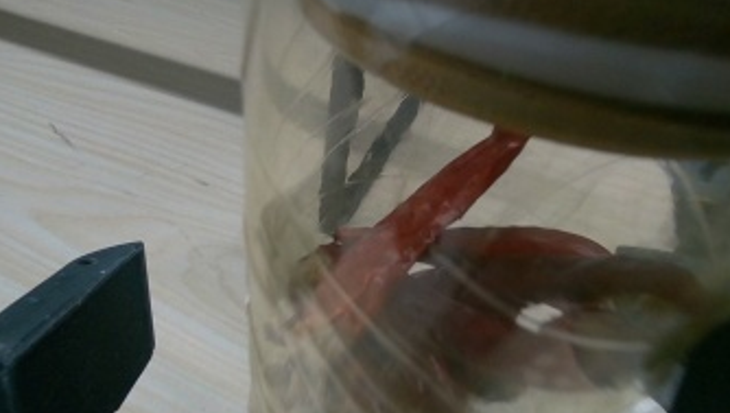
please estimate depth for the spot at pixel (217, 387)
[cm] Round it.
Roughly 16 centimetres from the viewpoint.

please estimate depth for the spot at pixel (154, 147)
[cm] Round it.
Roughly 26 centimetres from the viewpoint.

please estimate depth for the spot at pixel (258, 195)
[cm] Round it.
Roughly 24 centimetres from the viewpoint.

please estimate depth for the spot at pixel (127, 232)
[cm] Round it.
Roughly 21 centimetres from the viewpoint.

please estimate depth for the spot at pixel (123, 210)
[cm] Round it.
Roughly 22 centimetres from the viewpoint.

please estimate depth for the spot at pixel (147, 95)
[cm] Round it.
Roughly 30 centimetres from the viewpoint.

